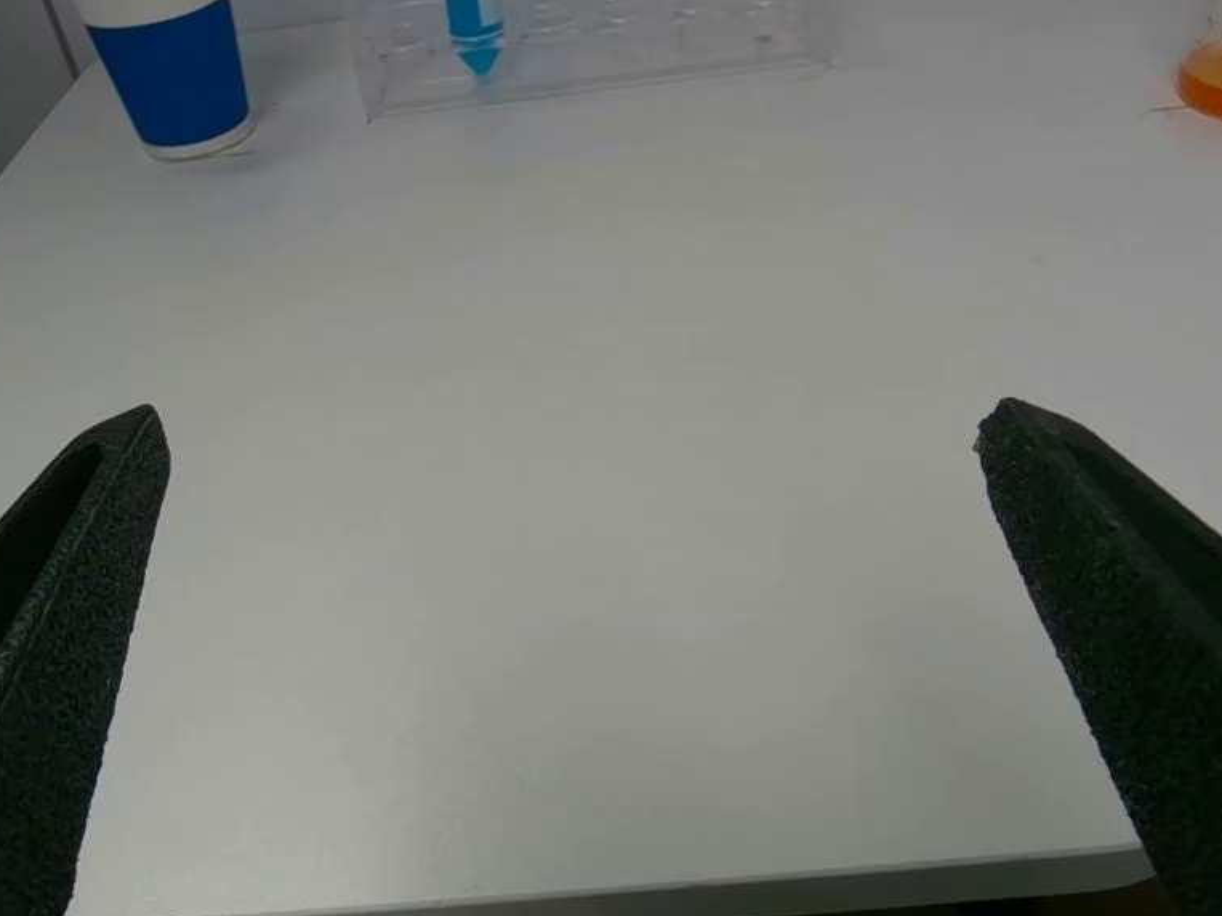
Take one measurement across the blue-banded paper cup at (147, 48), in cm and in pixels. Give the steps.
Physical size ~ 6.6 cm
Endpoints: (96, 57), (237, 34)
Size in pixels = sqrt((237 - 96)**2 + (57 - 34)**2) = 143 px
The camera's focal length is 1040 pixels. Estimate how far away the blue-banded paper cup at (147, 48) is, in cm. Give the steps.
Distance = focal length * physical size / size in pixels = 1040 * 6.6 / 143 = 48.0 cm
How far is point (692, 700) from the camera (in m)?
0.249
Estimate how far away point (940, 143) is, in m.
0.429
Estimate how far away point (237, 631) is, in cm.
28.4
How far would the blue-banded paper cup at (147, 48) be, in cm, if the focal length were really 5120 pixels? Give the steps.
Distance = focal length * physical size / size in pixels = 5120 * 6.6 / 143 = 236.3 cm
